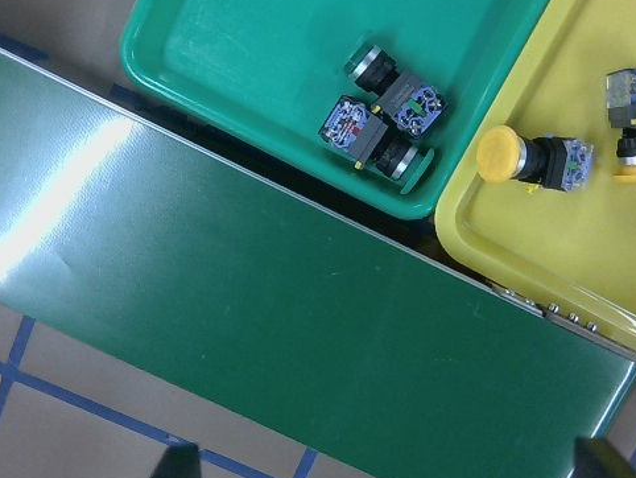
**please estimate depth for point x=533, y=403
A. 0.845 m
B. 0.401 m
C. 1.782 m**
B

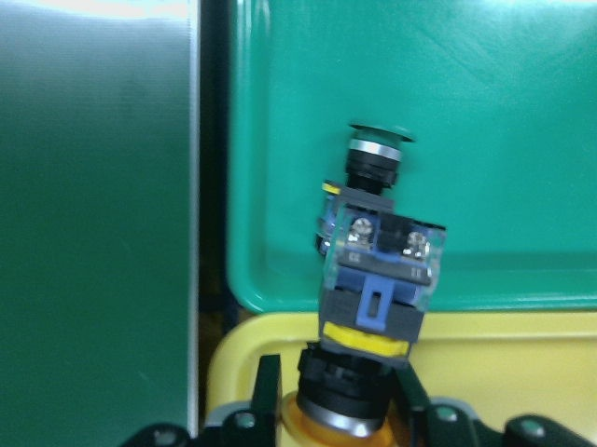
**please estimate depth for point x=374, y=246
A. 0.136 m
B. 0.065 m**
A

